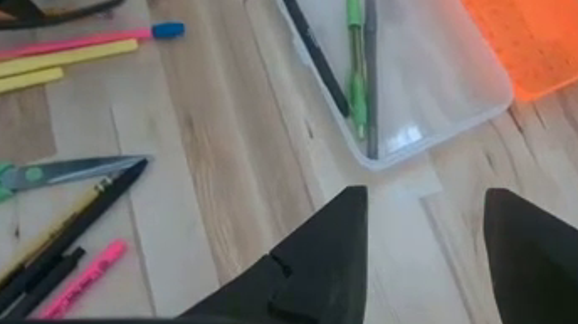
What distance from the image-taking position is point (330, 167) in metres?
0.42

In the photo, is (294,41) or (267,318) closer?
(267,318)

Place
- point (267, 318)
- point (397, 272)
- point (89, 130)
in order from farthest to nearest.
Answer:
point (89, 130)
point (397, 272)
point (267, 318)

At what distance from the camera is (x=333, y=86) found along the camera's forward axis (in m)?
0.43

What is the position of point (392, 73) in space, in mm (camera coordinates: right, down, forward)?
(85, -73, 436)

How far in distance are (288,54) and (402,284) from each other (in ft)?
0.66

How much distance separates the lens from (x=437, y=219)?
1.319 ft

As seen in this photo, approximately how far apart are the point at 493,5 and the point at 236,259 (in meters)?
0.30

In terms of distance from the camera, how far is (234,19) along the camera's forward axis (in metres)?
0.46

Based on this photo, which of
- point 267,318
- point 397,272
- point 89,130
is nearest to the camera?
point 267,318

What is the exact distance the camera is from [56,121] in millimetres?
438

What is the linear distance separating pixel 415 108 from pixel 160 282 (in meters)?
0.23

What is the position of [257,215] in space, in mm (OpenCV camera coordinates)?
(-20, 38, 410)

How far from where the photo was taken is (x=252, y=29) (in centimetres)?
45.6

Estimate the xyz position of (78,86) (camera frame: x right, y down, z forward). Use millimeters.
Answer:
(-159, -59, 446)

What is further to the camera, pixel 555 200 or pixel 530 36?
pixel 530 36

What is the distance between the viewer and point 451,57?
1.429 feet

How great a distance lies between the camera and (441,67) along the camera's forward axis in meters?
0.43

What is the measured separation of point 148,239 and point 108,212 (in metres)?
0.04

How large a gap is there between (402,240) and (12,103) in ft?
1.02

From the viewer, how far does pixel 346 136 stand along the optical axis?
1.273 ft

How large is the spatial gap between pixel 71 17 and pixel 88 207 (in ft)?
0.52

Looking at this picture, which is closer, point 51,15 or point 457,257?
point 457,257
